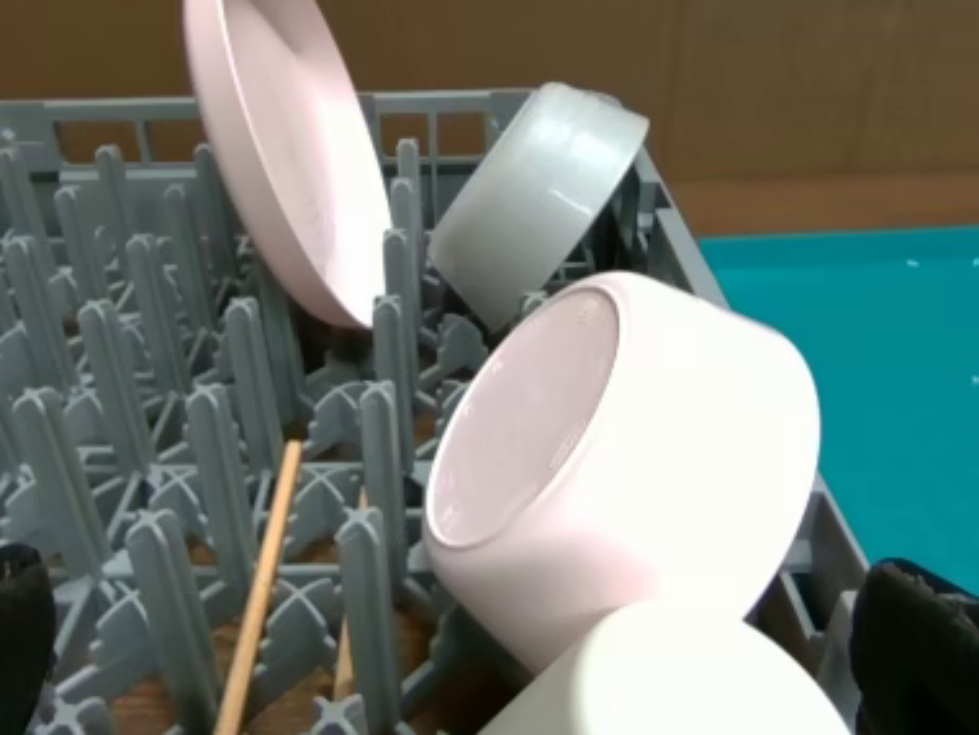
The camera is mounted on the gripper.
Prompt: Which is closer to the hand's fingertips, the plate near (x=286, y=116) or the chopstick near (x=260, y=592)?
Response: The chopstick.

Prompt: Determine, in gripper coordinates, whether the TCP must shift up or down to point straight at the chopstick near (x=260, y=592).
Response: Down.

